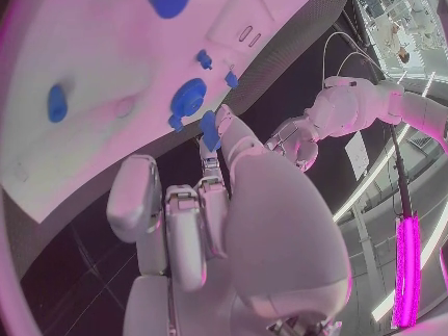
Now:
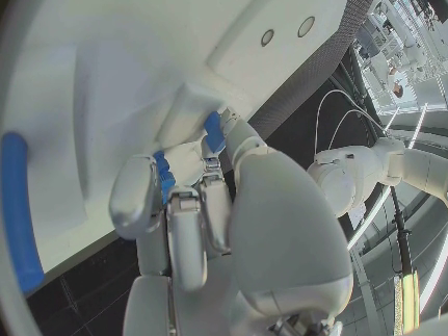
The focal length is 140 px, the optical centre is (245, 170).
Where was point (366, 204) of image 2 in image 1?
[369, 156]
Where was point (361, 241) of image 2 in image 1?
[363, 199]
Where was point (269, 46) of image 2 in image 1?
out of view
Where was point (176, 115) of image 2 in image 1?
[225, 14]
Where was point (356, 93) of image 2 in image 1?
[359, 40]
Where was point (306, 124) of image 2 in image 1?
[311, 69]
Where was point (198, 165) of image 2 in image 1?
[220, 87]
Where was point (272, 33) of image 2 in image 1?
out of view
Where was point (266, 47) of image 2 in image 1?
out of view
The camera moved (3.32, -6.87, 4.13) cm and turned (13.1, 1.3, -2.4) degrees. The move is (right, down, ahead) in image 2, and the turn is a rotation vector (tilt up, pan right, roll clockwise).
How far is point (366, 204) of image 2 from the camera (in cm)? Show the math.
Same point in image 1: (369, 156)
Lens distortion: too large to triangulate
Depth by eye: about 96.8 cm
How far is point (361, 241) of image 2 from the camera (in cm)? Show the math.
Same point in image 1: (363, 199)
Lens distortion: too large to triangulate
Depth by eye: about 221.3 cm
